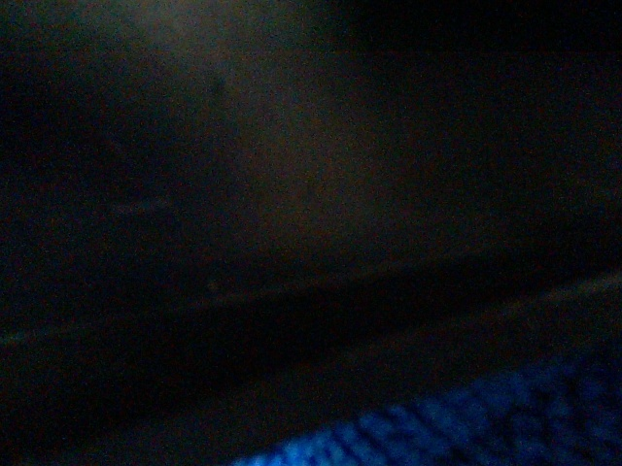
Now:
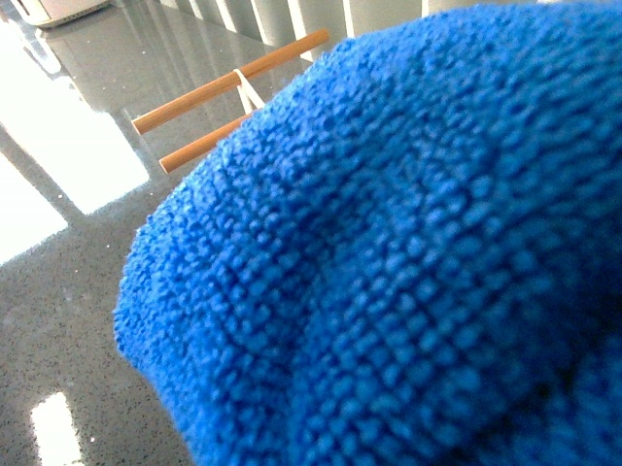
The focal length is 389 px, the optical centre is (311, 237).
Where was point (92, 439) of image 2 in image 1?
out of view
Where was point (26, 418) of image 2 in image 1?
out of view
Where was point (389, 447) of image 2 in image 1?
on the gripper
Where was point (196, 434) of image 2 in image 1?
out of view
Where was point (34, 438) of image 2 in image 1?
out of view
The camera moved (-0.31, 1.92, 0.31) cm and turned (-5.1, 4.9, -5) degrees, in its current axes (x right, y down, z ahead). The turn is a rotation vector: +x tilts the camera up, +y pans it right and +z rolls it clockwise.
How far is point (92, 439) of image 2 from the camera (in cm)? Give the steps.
Same point in image 1: out of view, so can't triangulate
Depth ≈ 31.2 cm
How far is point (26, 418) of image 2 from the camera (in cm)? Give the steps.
Same point in image 1: out of view, so can't triangulate
Depth ≈ 33.5 cm
